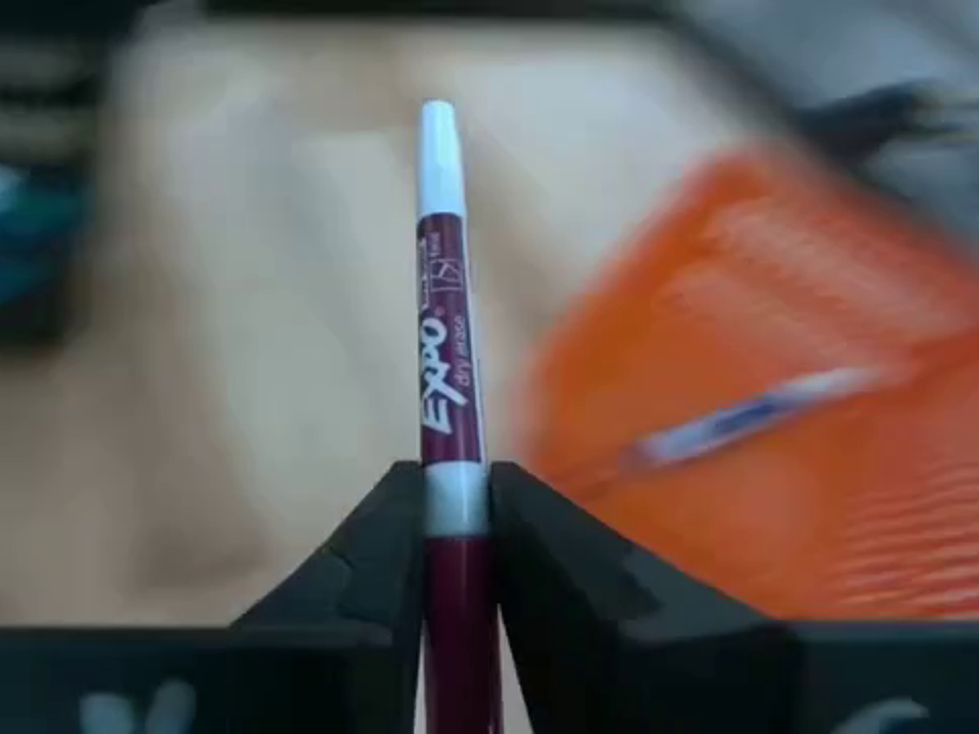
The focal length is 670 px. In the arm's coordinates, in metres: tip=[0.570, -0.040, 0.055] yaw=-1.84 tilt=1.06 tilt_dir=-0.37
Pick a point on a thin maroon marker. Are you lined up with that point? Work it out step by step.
Thin maroon marker: pixel (443, 306)
Going straight down, the gripper lands at: (457, 485)
Offset right in the picture ~ -0.005 m
Offset up in the picture ~ 0.027 m
Picture right, in the arm's axes = (cos(yaw), sin(yaw)) = (cos(-1.84), sin(-1.84)) = (-0.266, -0.964)
Picture up, in the arm's axes = (-sin(yaw), cos(yaw)) = (0.964, -0.266)
Move = offset right * picture right + offset up * picture up = -0.005 * (-0.266, -0.964) + 0.027 * (0.964, -0.266) = (0.027, -0.002) m
New position = tip + move = (0.570, -0.040) + (0.027, -0.002) = (0.597, -0.042) m
Length of the move = sqrt(0.027**2 + (-0.002)**2) = 0.027 m
Lined up (within 0.02 m)? 0.027 >= 0.02, so no
